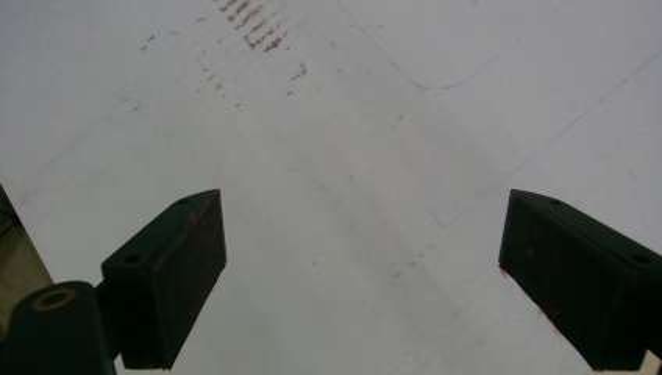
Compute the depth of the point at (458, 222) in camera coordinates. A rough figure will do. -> I'd say 10 inches.
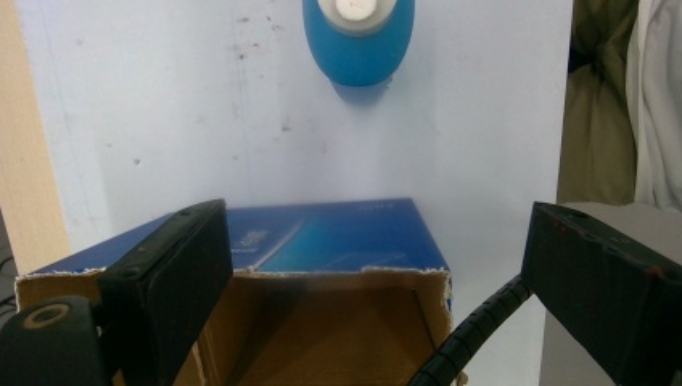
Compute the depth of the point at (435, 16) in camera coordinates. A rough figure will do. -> I'd say 12 inches.
